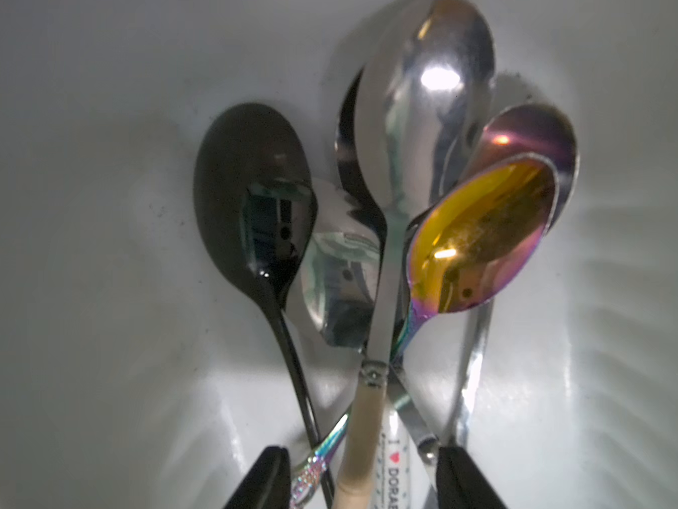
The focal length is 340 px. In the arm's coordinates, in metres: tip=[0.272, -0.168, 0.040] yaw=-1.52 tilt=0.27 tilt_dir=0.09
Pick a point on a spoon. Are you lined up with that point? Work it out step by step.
Spoon: at (254, 198)
Spot straight below the gripper: (364, 463)
Gap right in the picture ~ -0.032 m
Gap up in the picture ~ 0.069 m
Picture right, in the arm's axes = (cos(yaw), sin(yaw)) = (cos(-1.52), sin(-1.52)) = (0.051, -0.999)
Picture up, in the arm's axes = (-sin(yaw), cos(yaw)) = (0.999, 0.051)
Move = gap right * picture right + gap up * picture up = -0.032 * (0.051, -0.999) + 0.069 * (0.999, 0.051) = (0.067, 0.035) m
Goal = tip + move = (0.272, -0.168) + (0.067, 0.035) = (0.339, -0.133) m
Length of the move = sqrt(0.067**2 + 0.035**2) = 0.076 m
Lined up (within 0.02 m)? 0.076 >= 0.02, so no
